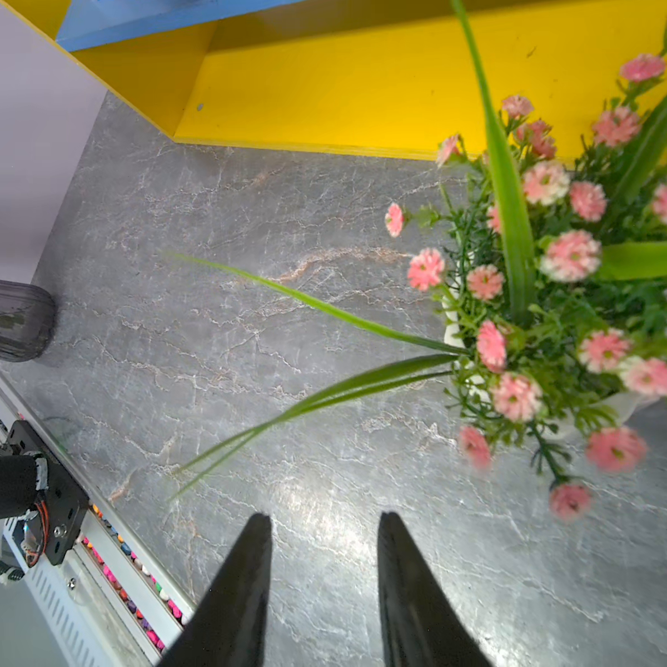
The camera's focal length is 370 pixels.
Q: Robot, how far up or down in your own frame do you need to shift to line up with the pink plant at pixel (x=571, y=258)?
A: Up 62 mm
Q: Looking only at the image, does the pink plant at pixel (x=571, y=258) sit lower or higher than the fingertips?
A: Higher
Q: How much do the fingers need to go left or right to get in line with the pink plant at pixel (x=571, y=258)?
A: Right 58 mm
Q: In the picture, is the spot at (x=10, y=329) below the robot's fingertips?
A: No
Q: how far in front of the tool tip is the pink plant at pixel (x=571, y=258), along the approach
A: 23 mm
